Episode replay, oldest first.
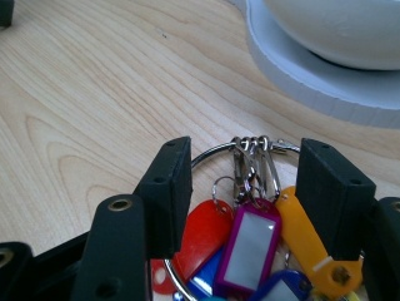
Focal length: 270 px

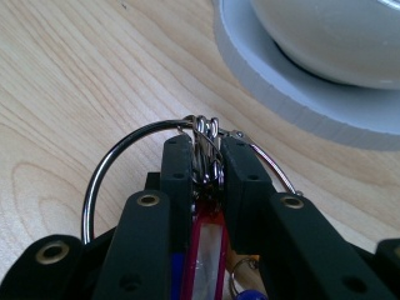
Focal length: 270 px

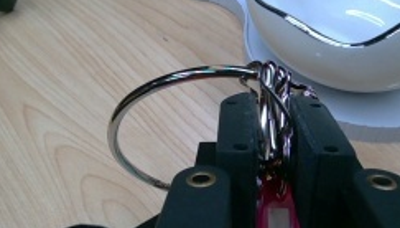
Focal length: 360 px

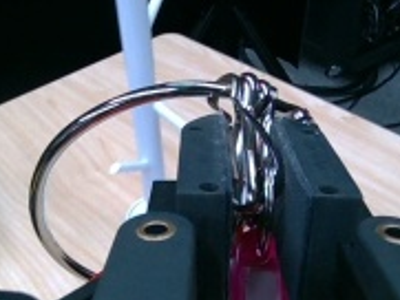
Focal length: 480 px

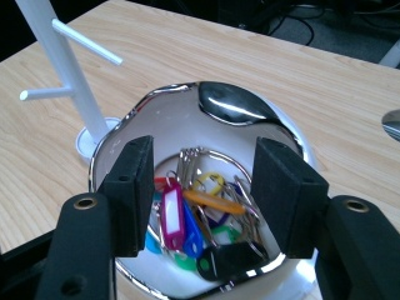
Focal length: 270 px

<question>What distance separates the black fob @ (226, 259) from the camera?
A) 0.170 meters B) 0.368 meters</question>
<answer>A) 0.170 meters</answer>
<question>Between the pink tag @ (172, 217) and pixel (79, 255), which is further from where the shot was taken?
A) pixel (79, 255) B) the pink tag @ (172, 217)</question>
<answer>B) the pink tag @ (172, 217)</answer>
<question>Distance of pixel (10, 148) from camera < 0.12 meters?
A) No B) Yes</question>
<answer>A) No</answer>
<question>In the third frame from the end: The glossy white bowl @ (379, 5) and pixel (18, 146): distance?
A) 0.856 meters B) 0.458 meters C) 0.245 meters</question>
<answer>C) 0.245 meters</answer>
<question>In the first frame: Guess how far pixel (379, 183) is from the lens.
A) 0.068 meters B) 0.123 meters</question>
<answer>B) 0.123 meters</answer>
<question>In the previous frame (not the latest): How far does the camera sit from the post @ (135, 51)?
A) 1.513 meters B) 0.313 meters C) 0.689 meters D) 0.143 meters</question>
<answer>B) 0.313 meters</answer>
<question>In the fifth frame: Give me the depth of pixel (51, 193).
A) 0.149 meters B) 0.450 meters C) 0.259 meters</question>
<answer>C) 0.259 meters</answer>
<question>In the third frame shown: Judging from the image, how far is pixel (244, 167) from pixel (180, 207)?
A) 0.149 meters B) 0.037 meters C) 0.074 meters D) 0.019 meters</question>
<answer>D) 0.019 meters</answer>
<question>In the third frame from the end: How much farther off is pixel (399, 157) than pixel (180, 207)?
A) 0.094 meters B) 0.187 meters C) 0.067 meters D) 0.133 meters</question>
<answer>D) 0.133 meters</answer>
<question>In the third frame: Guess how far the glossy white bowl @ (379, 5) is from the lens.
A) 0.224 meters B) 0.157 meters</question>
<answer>A) 0.224 meters</answer>
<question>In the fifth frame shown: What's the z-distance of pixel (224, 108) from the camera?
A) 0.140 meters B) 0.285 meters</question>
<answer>A) 0.140 meters</answer>
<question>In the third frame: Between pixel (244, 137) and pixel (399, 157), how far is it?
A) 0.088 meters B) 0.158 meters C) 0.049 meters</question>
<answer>B) 0.158 meters</answer>
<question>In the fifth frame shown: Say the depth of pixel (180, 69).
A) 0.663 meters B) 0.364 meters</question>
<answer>B) 0.364 meters</answer>
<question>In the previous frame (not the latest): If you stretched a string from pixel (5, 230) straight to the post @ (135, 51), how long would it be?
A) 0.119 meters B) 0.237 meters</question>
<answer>B) 0.237 meters</answer>
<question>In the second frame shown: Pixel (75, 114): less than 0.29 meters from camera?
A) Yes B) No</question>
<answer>A) Yes</answer>
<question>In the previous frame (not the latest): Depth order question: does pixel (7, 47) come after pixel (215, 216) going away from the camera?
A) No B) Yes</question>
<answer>B) Yes</answer>
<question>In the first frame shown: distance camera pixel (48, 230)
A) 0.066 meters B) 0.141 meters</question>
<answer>B) 0.141 meters</answer>
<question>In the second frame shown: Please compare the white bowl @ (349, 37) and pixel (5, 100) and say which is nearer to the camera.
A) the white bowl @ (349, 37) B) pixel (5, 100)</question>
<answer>A) the white bowl @ (349, 37)</answer>
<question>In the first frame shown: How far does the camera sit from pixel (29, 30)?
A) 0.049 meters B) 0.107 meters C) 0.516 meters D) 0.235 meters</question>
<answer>D) 0.235 meters</answer>
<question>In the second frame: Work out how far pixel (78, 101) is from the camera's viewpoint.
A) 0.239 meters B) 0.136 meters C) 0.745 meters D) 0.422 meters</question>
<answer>B) 0.136 meters</answer>
